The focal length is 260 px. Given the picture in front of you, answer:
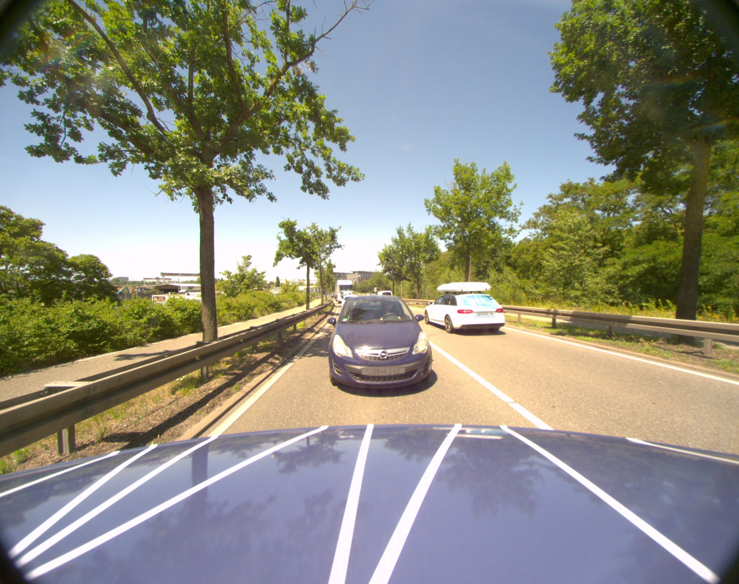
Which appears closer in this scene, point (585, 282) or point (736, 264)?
point (736, 264)

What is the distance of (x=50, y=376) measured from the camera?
194 inches

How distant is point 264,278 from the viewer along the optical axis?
22.7 meters

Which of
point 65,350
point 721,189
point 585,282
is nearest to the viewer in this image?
point 65,350

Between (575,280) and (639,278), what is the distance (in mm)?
6548

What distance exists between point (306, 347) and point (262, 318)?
9616 millimetres

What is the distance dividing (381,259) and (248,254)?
22627 mm

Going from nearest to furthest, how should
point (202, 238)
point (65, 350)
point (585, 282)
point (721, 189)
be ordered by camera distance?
point (202, 238) < point (65, 350) < point (721, 189) < point (585, 282)

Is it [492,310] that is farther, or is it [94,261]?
[94,261]

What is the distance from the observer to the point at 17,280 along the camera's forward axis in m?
8.84

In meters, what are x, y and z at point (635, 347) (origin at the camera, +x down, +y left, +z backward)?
(1.31, -6.54, -6.43)

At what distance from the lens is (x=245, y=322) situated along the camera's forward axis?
46.1 ft

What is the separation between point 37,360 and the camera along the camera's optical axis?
16.7 feet

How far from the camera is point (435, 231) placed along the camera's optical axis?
17150 millimetres

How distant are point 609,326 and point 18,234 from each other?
19503 mm

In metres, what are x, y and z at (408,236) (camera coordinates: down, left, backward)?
(-6.79, -4.36, -30.28)

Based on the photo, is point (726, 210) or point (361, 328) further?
point (726, 210)

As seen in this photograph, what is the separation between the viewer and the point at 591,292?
58.1 ft

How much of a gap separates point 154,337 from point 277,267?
26.1 ft

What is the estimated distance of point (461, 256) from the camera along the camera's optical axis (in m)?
17.6

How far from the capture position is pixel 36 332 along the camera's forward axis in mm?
5107

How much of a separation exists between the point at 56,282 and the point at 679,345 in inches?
761

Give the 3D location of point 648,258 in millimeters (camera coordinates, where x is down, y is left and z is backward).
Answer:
(-2169, -16502, -15444)
